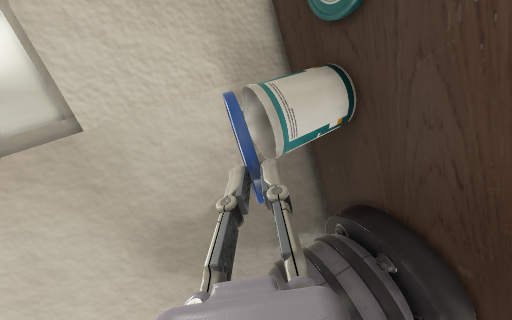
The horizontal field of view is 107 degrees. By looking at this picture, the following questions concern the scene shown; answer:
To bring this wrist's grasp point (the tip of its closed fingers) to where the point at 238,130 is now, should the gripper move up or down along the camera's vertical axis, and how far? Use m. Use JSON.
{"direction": "up", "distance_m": 0.037}

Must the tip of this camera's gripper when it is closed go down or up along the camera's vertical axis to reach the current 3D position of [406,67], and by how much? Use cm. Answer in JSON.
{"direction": "up", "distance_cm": 10.4}

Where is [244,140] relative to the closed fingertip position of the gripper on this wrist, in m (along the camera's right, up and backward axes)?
(-0.007, 0.030, -0.004)

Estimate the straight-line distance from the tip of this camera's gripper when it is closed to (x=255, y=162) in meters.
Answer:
0.016

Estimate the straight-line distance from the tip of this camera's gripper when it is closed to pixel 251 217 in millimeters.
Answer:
279

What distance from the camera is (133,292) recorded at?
1.123 feet

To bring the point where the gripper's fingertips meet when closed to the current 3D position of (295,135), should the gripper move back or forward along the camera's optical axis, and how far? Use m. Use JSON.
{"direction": "forward", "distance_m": 0.100}

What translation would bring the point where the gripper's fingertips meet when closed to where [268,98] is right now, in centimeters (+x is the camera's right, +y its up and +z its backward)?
(1.4, 8.5, -8.5)

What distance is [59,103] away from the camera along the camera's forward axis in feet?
0.986

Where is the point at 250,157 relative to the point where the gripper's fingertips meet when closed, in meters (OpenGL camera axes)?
(-0.003, 0.018, -0.005)

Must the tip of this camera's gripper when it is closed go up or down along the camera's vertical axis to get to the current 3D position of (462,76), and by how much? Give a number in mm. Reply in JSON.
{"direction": "up", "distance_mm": 81}

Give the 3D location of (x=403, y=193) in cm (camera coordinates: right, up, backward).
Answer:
(18.4, -4.2, -23.8)

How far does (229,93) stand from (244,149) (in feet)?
0.177

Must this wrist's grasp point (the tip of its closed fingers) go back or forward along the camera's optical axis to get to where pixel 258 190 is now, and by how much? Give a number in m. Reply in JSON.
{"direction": "forward", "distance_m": 0.018}

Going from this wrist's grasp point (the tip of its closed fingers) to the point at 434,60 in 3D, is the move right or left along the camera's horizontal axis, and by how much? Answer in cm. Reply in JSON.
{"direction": "right", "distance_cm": 15.0}

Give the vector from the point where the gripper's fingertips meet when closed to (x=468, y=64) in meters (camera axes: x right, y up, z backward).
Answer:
(0.159, 0.088, -0.015)

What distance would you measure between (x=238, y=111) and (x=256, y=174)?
4.7cm

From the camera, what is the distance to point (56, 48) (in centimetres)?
25.8

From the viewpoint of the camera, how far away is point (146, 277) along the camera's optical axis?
1.131ft
